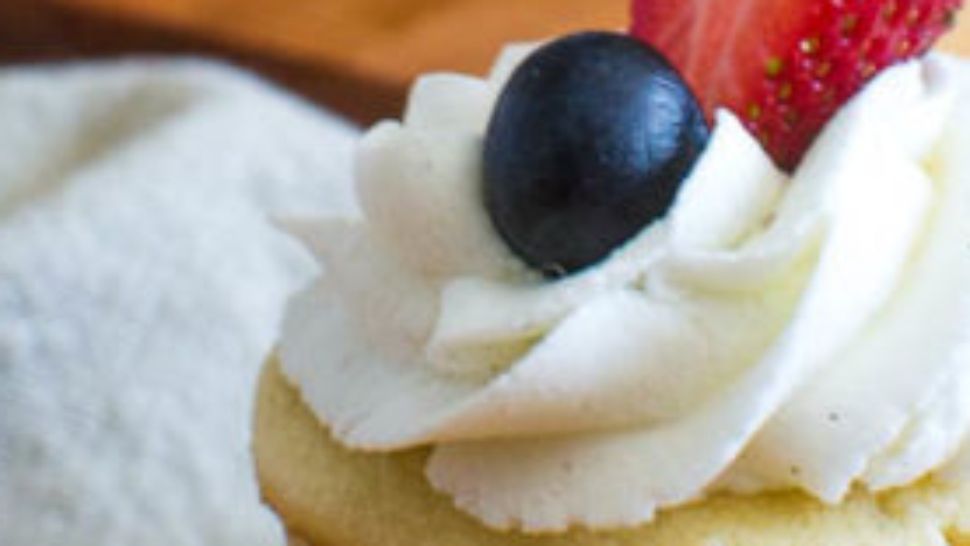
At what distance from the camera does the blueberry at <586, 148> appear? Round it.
About 32 centimetres.
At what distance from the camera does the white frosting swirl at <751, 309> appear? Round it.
About 33 centimetres.
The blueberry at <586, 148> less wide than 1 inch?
Yes.
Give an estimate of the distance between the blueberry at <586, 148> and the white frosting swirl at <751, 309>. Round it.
About 2 centimetres.
